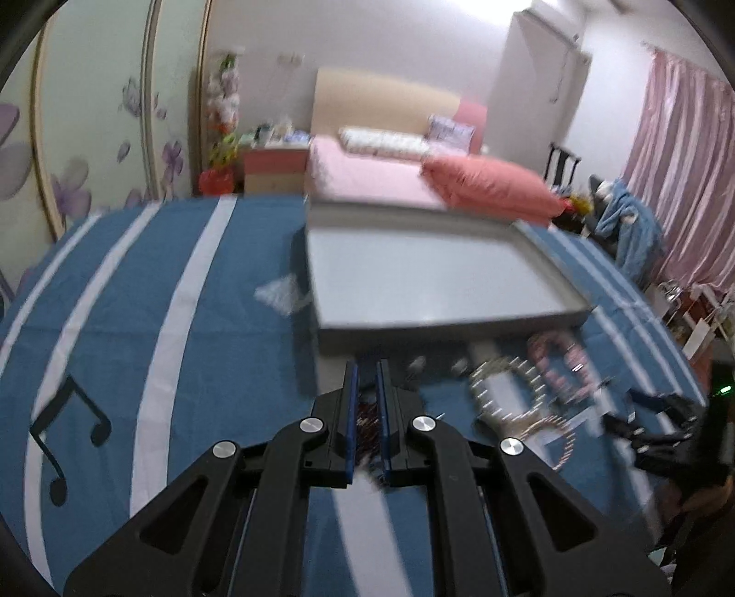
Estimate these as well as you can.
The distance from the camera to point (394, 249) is 318 millimetres.
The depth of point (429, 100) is 1795 millimetres.
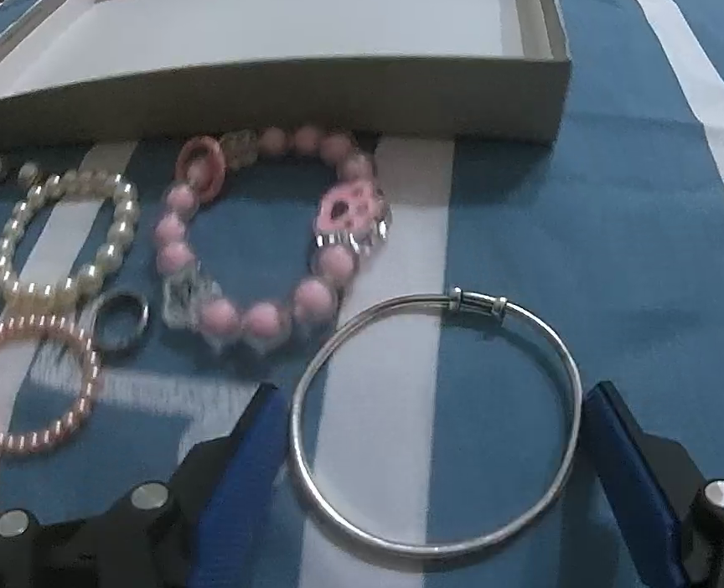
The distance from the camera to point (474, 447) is 115 millimetres.
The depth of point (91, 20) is 294 millimetres.
